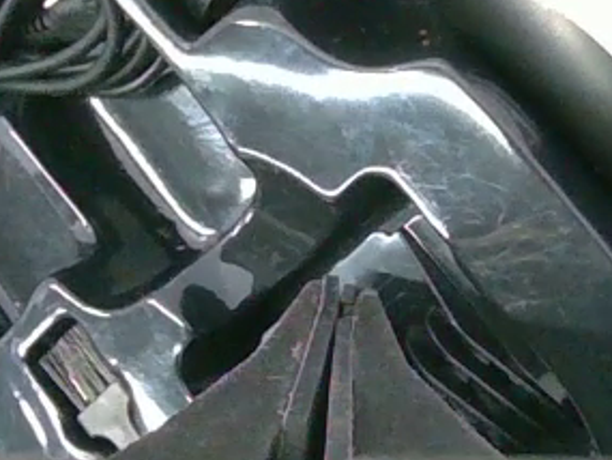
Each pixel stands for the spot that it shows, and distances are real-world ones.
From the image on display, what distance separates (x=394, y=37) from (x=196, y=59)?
0.034 metres

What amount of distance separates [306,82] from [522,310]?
48mm

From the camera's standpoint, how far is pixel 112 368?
17.0 cm

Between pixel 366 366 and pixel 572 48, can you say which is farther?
pixel 572 48

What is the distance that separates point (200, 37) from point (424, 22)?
3.8 centimetres

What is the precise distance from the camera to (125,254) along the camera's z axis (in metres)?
0.185

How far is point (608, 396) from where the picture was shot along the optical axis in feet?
0.430

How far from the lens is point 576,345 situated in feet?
0.433

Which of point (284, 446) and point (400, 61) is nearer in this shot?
point (284, 446)

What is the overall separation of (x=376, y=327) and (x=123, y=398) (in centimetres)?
6.6

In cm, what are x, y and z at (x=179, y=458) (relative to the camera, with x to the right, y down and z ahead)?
(-1.1, 1.9, 8.1)

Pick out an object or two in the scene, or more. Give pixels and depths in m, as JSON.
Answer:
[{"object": "black-and-silver hair clipper", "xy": [608, 41], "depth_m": 0.125}, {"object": "ribbed black comb attachment", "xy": [512, 375], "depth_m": 0.141}]

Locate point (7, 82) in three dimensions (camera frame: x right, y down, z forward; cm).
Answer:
(-6.3, -3.1, 20.0)

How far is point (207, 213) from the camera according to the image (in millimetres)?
189

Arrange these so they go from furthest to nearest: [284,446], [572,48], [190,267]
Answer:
[190,267], [572,48], [284,446]

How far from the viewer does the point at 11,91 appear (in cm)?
20.9

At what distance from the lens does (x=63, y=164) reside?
0.664 ft

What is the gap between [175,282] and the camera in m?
0.165
